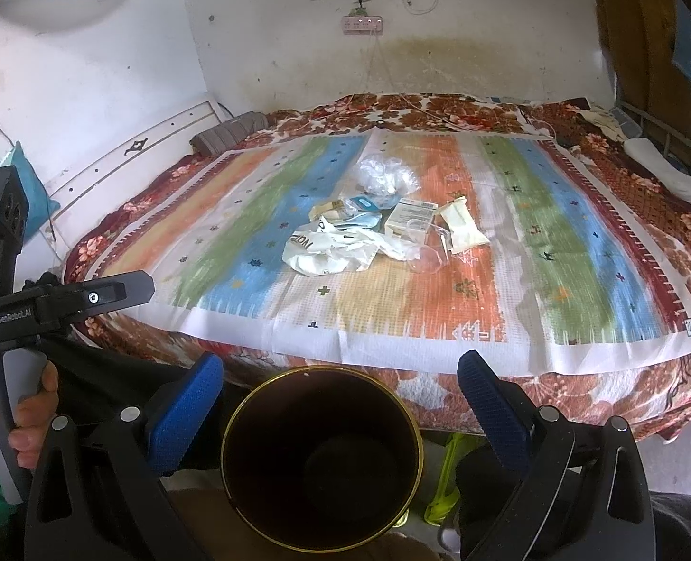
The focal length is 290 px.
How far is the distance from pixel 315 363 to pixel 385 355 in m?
0.094

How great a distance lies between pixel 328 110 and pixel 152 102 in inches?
35.82

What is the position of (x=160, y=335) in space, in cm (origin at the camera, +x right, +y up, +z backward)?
(-35.7, -11.0, -47.8)

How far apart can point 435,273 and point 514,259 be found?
13.3cm

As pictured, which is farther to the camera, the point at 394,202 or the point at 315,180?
the point at 315,180

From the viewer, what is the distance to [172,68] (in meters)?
1.043

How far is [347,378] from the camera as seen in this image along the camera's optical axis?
1.199ft

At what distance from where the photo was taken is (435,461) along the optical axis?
672 mm

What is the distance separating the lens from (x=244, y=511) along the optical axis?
24.9cm

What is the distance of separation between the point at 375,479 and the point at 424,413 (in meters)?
0.203

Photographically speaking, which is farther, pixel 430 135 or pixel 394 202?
pixel 430 135

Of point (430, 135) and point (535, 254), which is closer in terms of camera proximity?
point (535, 254)

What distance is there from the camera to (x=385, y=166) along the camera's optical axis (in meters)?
0.561

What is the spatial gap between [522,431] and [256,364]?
39.7cm

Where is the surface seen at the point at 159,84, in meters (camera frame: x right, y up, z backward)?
(-0.950, 1.000, -1.013)

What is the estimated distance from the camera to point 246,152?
108.1cm

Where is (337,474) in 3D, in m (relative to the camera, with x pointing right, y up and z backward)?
(-0.013, -0.357, -0.449)

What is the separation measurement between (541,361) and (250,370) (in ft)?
1.343

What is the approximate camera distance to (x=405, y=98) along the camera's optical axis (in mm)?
1094

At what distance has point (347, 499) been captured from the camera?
40.9 cm

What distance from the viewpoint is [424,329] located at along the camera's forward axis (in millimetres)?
332

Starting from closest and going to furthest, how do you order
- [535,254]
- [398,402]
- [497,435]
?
1. [497,435]
2. [398,402]
3. [535,254]

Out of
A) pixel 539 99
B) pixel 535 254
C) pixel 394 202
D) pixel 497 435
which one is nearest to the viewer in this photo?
pixel 497 435
